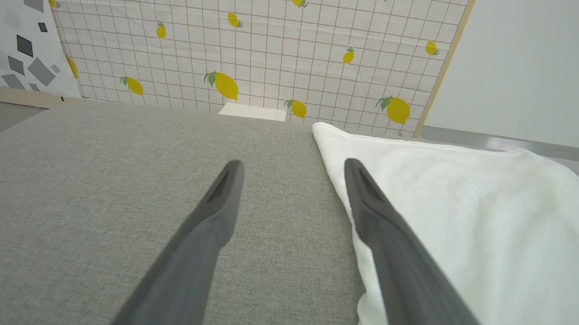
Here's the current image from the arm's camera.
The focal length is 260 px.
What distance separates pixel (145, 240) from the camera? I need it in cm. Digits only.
21
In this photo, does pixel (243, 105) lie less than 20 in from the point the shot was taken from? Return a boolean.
false
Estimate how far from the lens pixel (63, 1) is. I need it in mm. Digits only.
752
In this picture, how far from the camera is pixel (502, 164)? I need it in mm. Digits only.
353
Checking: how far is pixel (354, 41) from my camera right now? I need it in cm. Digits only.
76
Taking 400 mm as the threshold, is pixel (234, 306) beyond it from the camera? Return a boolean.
false
